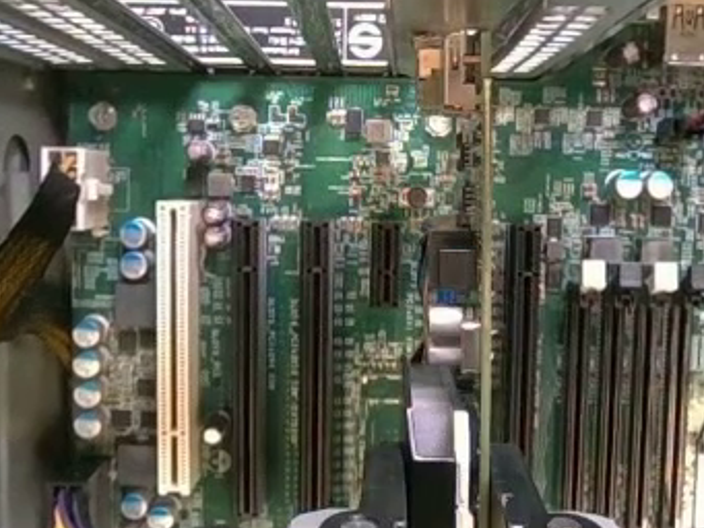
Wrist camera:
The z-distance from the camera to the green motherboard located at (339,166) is 0.245 metres.
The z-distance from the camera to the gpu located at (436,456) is 0.139 metres.
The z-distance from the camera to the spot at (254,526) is 0.253 metres.
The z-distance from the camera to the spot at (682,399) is 0.243 metres.
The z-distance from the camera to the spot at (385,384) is 0.249 metres.
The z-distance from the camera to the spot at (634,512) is 0.247 metres.
